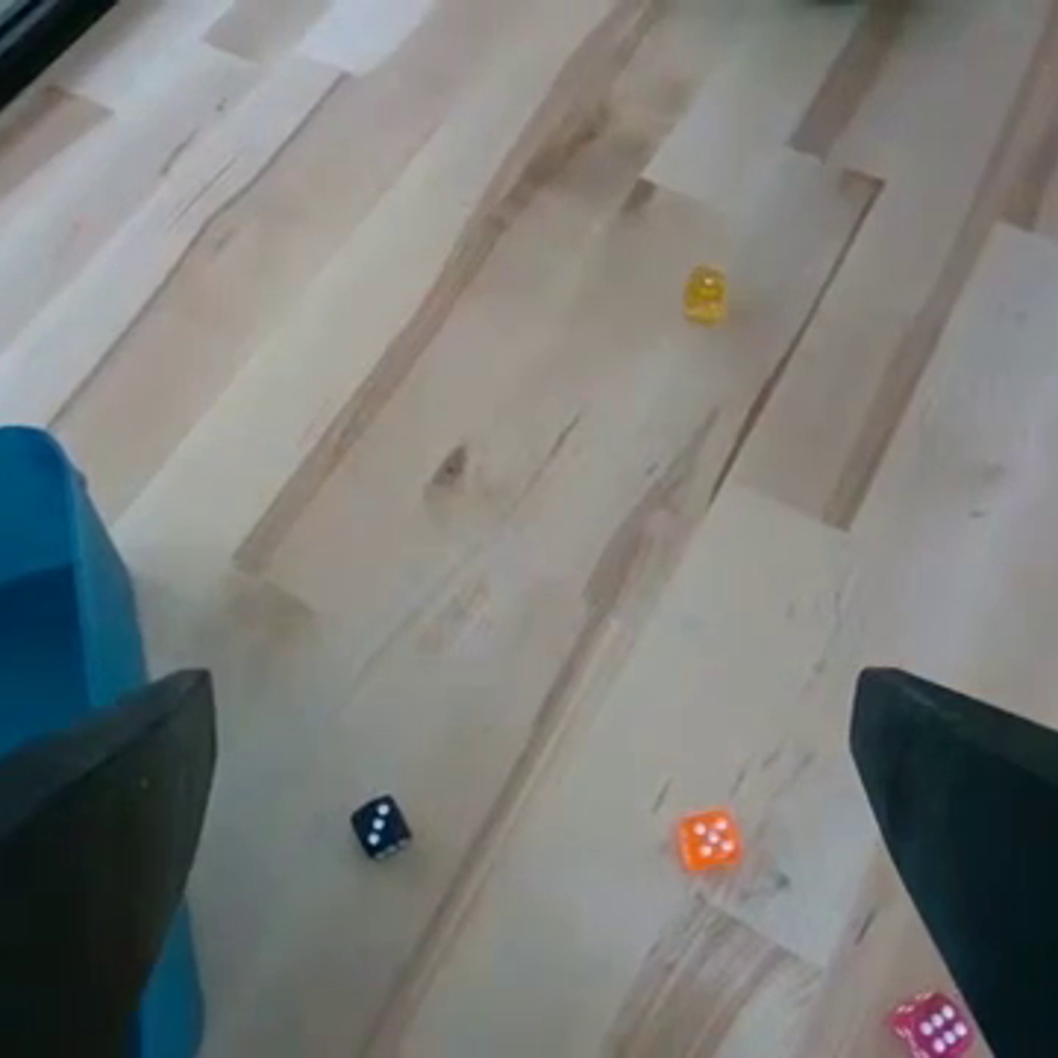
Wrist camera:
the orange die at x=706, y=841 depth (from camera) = 27.0 centimetres
